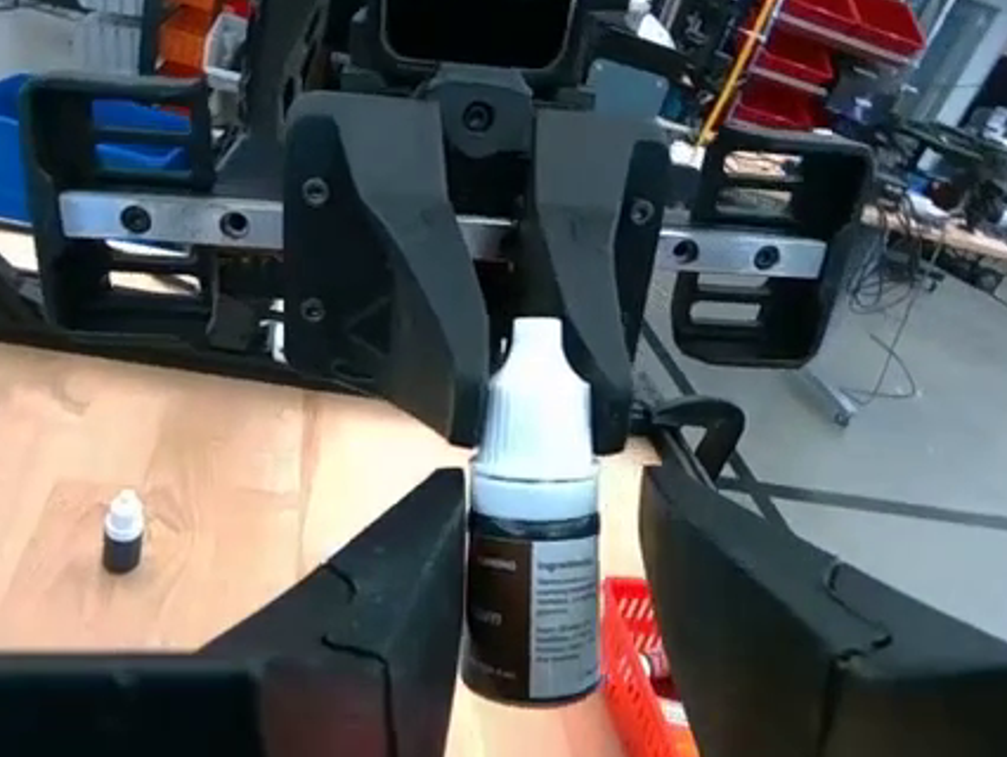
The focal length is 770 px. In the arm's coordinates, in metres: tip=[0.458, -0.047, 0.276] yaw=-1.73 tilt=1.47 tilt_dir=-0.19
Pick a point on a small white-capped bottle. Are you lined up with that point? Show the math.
Small white-capped bottle: at (533, 526)
Going straight down, the gripper lands at: (550, 495)
Error right in the picture ≈ -0.005 m
Error up in the picture ≈ -0.013 m
Picture right, in the arm's axes = (cos(yaw), sin(yaw)) = (cos(-1.73), sin(-1.73)) = (-0.159, -0.987)
Picture up, in the arm's axes = (-sin(yaw), cos(yaw)) = (0.987, -0.159)
Move = error right × picture right + error up × picture up = -0.005 × (-0.159, -0.987) + (-0.013) × (0.987, -0.159) = (-0.012, 0.007) m
Target = tip + move = (0.458, -0.047) + (-0.012, 0.007) = (0.446, -0.040) m
Length of the move = √((-0.012)² + 0.007²) = 0.014 m
Lined up (within 0.02 m)? 0.014 < 0.02, so yes
